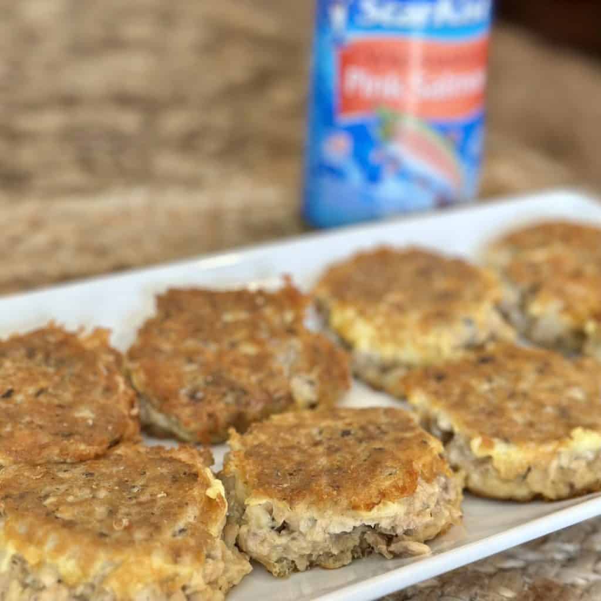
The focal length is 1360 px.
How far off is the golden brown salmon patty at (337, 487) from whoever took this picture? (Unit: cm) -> 39.3
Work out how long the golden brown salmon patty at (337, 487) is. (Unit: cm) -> 6.9
